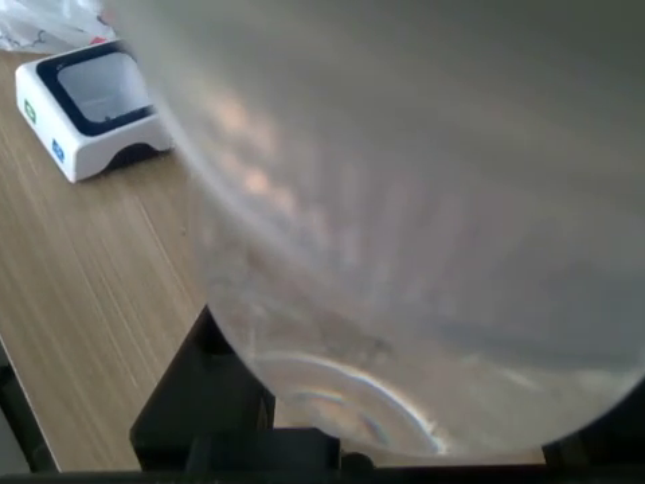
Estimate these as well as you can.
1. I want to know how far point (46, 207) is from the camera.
40.1 cm.
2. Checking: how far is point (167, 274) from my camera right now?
41.9 cm.
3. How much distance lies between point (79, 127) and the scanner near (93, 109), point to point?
2.2 cm.
